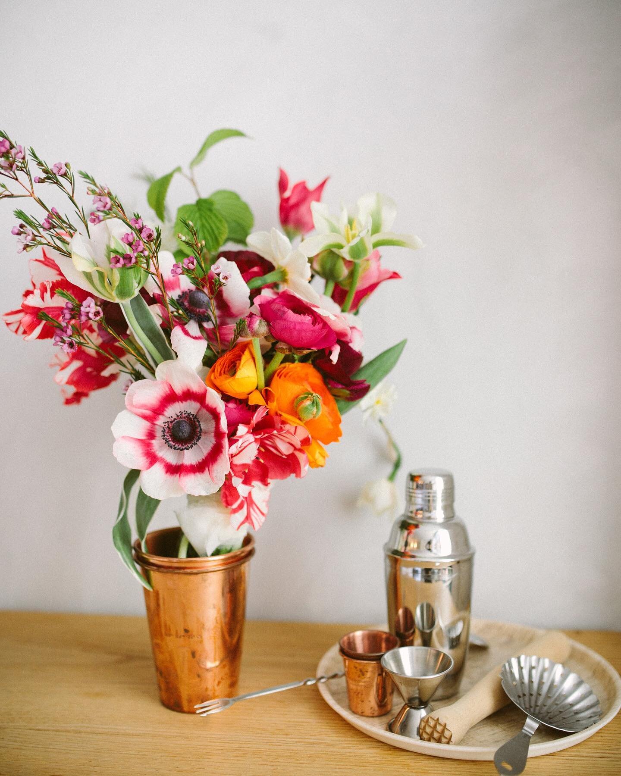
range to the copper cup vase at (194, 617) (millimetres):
618
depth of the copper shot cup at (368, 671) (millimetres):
609
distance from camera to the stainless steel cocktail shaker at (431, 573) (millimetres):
641
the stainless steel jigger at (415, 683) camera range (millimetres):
581
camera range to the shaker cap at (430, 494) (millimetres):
650
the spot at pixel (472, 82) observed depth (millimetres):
776
